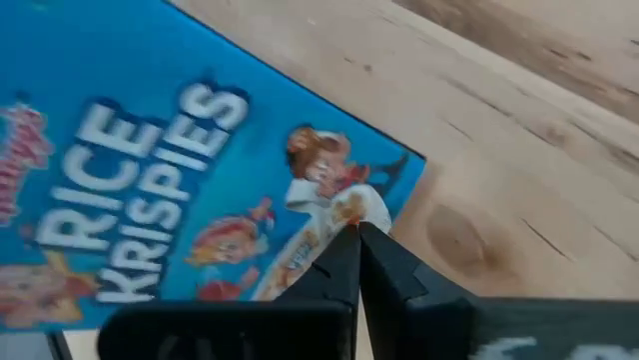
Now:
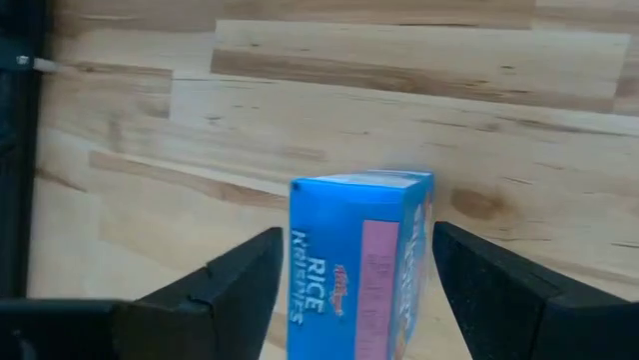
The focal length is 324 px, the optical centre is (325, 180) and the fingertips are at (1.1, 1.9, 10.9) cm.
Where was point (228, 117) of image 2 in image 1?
out of view
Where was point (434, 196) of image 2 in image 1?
[407, 197]
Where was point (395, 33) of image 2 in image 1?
out of view
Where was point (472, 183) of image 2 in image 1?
[473, 208]
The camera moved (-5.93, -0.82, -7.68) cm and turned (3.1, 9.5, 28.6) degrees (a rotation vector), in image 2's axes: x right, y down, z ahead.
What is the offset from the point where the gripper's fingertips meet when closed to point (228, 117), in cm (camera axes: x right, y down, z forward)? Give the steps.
Match in image 1: out of view, so can't triangulate
Estimated depth ≈ 27.1 cm
Right of the camera = (x − centre x) × depth / focal length = (228 − 325) × 27.1 / 324 = -8.1 cm
Down from the camera = (y − centre y) × depth / focal length = (117 − 180) × 27.1 / 324 = -5.3 cm
From the fingertips = (right, down, depth) − fingertips = (-8.1, -5.3, 27.1) − (1.1, 1.9, 10.9) = (-9.2, -7.2, 16.2) cm
Would the fingertips close on that exact spot? no
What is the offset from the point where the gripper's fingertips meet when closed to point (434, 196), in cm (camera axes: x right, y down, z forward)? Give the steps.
Match in image 1: (407, 197)
Lens distortion: small
With the camera's turn undone = (407, 197) rotated by (-3.1, -9.5, -28.6) degrees = (356, 186)
Parallax in x = 356 − 434 = -78 px
Pixels from centre = 356 − 325 = 31 px
Depth = (focal length × move right − pixels from centre × move ahead) / parallax = (324 × (-5.93) − 31 × (-7.68)) / (-78) = (-1921.32 − (-238.08)) / (-78) = -1683.24 / (-78) = 21.6 cm
Right of the camera = (x − centre x) × depth / focal length = (434 − 325) × 21.6 / 324 = 7.3 cm
Down from the camera = (y − centre y) × depth / focal length = (196 − 180) × 21.6 / 324 = 1.1 cm
From the fingertips = (right, down, depth) − fingertips = (7.3, 1.1, 21.6) − (1.1, 1.9, 10.9) = (6.2, -0.8, 10.7) cm
Would the fingertips close on that exact spot? no
